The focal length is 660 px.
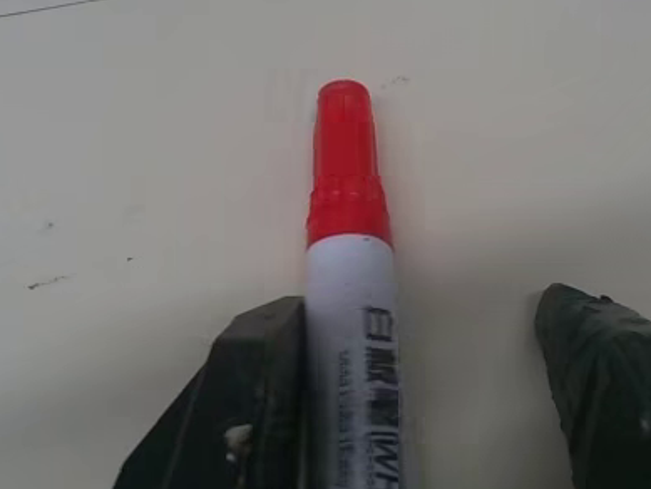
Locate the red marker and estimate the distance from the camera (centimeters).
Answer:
(360, 409), 9.0 centimeters

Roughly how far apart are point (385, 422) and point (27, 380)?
6.0 cm

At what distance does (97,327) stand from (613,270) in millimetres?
86

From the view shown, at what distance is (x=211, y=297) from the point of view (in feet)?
0.368

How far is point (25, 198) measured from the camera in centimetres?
12.9

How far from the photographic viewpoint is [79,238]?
0.402 feet

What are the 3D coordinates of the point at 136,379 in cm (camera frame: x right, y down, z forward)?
(-3.0, 2.1, 10.6)

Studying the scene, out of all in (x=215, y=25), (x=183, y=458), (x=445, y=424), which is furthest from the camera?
(x=215, y=25)

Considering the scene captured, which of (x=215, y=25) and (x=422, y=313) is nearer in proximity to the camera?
(x=422, y=313)

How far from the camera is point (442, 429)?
0.309ft

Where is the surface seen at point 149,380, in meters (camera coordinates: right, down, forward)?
(-0.027, 0.021, 0.105)

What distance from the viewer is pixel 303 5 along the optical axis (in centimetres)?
14.9

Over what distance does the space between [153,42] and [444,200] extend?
75mm

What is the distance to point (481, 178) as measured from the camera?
120 millimetres

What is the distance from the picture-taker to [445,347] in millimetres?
102

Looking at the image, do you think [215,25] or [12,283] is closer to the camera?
[12,283]

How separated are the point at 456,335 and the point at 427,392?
11mm

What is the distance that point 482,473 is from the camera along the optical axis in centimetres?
9.0
